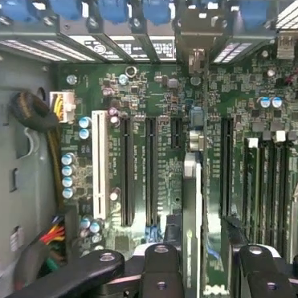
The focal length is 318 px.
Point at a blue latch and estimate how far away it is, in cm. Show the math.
Pixel: (68, 10)
Edge pixels: (51, 8), (81, 8)
Apparent span = 81 - 51 = 30 px
Physical span ≈ 1.2 cm
Distance = focal length × physical span / apparent span = 318 × 1.2 / 30 = 12.7 cm
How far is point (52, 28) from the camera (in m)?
0.147
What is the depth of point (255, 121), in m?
0.262
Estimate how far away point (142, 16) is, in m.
0.146
